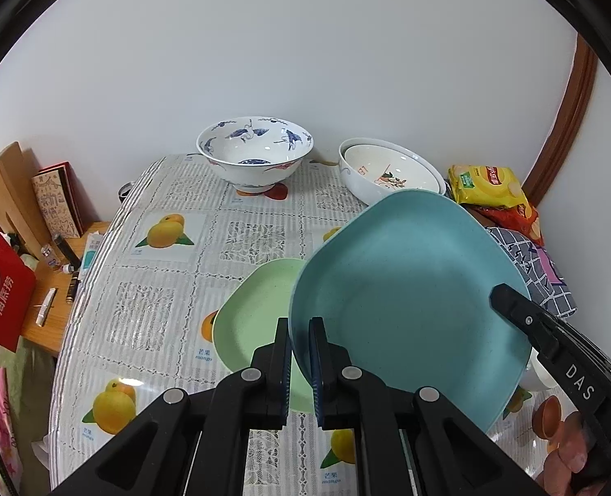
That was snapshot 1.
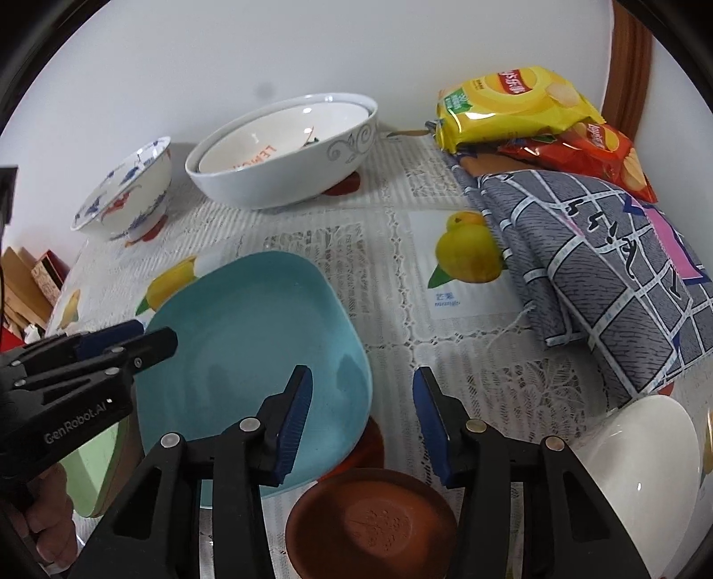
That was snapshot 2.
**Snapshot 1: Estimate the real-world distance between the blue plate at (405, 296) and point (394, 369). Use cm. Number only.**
4.5

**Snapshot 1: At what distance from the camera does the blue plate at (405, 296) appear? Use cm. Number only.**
14.3

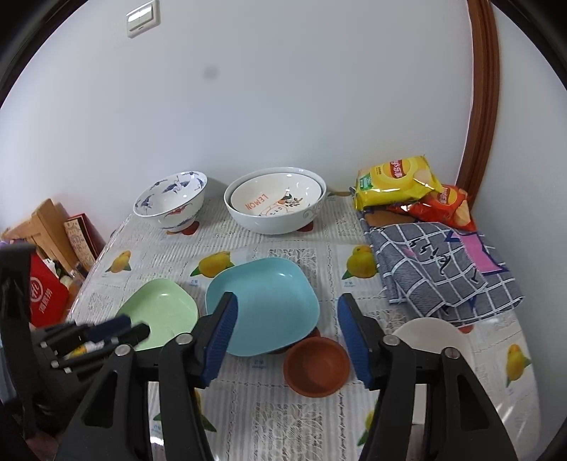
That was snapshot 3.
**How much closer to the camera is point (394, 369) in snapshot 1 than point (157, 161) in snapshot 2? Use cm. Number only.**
8.7

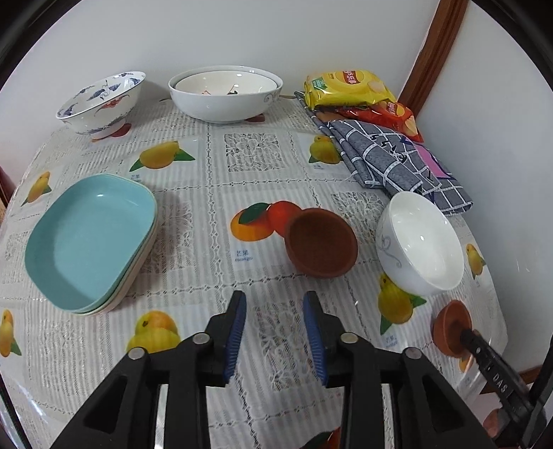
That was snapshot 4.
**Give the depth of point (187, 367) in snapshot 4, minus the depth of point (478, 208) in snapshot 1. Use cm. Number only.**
-39.0

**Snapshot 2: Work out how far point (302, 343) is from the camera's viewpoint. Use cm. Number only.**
15.2

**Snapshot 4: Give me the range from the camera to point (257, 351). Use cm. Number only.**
15.4

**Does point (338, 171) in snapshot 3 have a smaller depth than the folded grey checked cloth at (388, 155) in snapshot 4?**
No

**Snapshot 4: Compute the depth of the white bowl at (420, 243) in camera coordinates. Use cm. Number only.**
24.0

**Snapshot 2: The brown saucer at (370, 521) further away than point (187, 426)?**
No

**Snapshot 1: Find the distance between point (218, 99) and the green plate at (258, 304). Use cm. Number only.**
37.6

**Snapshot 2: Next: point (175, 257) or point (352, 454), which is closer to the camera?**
point (352, 454)

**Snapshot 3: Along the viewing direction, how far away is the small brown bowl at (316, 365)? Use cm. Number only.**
22.5

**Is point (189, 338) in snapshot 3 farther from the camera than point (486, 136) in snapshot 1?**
No

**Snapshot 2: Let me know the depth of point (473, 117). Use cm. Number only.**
20.5

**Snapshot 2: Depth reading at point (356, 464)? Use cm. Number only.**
12.1

